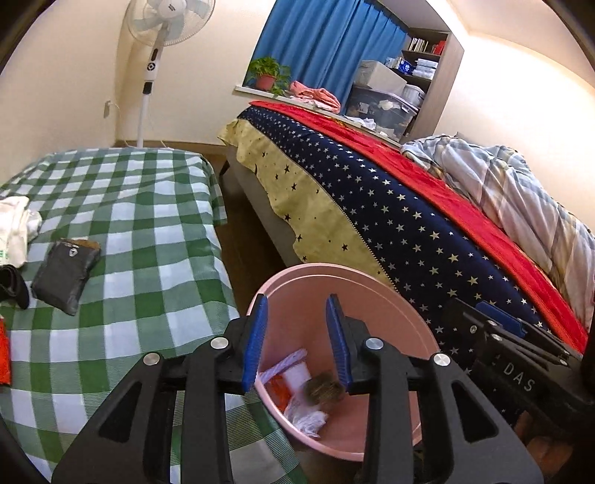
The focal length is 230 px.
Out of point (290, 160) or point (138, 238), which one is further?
point (290, 160)

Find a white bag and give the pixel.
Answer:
[16, 227]

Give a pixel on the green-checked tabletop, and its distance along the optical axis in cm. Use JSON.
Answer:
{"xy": [148, 231], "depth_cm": 21.6}

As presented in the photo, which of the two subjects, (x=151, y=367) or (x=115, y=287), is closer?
(x=151, y=367)

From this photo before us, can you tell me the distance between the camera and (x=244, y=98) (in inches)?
49.56

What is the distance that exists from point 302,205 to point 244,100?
1207mm

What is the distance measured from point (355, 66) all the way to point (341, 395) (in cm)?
271.8

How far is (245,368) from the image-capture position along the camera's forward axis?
69mm

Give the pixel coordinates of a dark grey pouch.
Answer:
[63, 275]

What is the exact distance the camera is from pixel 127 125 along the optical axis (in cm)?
96.8

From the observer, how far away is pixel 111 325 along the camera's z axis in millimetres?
128

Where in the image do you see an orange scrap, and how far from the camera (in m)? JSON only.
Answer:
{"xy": [277, 390], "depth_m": 0.334}

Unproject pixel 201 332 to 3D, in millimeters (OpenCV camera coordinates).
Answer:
(-73, 68, 154)

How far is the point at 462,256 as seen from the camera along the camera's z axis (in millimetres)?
236

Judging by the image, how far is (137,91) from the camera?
2.845 feet

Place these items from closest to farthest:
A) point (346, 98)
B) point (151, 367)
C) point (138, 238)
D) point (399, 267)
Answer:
point (151, 367), point (138, 238), point (399, 267), point (346, 98)

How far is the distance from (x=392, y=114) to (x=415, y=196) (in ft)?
6.931

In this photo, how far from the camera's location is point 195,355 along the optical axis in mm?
67

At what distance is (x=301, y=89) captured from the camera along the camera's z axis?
155.1 centimetres

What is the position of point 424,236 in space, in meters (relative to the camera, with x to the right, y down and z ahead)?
(0.172, -0.009, 0.278)

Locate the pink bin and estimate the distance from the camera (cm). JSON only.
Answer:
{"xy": [394, 293], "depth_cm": 30.5}

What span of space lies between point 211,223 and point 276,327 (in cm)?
16.5
